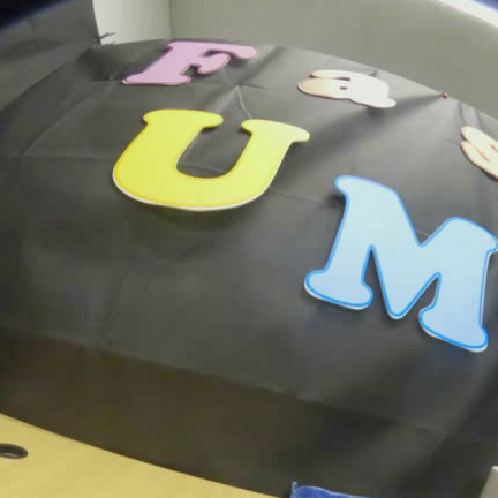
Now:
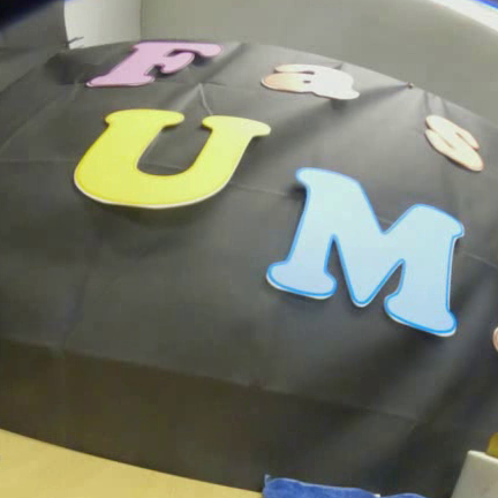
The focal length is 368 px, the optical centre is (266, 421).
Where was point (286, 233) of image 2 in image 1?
[325, 241]
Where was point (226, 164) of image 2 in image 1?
[266, 169]
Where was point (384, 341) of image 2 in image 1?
[417, 354]
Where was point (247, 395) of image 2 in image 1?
[280, 402]
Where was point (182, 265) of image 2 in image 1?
[221, 270]
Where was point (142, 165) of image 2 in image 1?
[181, 166]
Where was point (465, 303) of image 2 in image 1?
[497, 319]
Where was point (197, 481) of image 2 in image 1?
[225, 485]
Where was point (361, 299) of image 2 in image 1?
[396, 311]
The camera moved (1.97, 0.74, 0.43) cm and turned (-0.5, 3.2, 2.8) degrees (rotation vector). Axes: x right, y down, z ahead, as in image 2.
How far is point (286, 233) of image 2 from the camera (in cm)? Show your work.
Match in image 1: (325, 241)
Lens distortion: too large to triangulate
Depth ≈ 60.5 cm
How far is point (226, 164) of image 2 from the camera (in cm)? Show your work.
Match in image 1: (266, 169)
Lens distortion: too large to triangulate
Depth ≈ 55.4 cm
